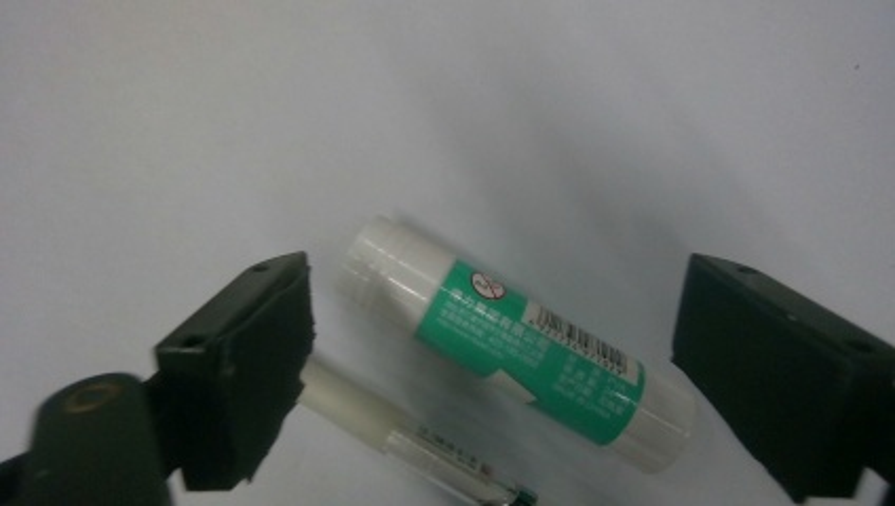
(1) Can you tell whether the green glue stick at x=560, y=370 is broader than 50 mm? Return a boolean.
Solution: False
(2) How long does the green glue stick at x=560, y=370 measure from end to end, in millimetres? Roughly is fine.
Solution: 96
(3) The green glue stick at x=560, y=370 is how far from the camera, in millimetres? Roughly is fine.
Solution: 113
